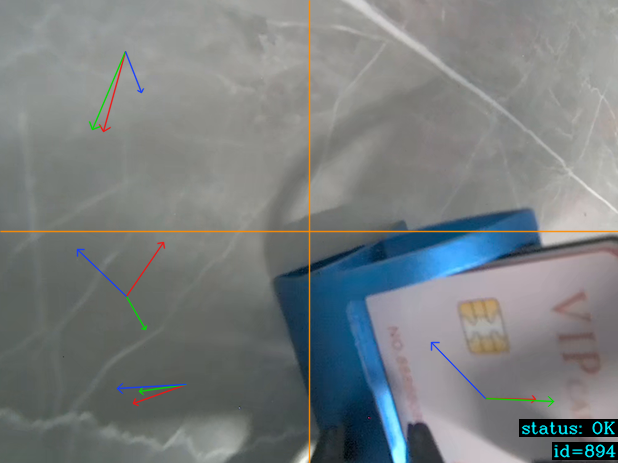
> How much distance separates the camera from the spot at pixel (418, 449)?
~8 cm.
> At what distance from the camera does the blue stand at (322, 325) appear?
~10 cm.
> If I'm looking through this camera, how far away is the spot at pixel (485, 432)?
~9 cm.
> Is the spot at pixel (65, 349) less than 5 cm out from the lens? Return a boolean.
False
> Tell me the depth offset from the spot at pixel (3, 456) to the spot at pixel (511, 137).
~6 cm.
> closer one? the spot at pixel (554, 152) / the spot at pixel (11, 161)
The spot at pixel (11, 161).
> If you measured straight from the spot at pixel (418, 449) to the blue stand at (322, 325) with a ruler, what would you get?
~3 cm.
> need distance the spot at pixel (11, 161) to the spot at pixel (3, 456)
~5 cm.
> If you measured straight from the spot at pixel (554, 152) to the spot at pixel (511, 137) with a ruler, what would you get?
~3 cm.
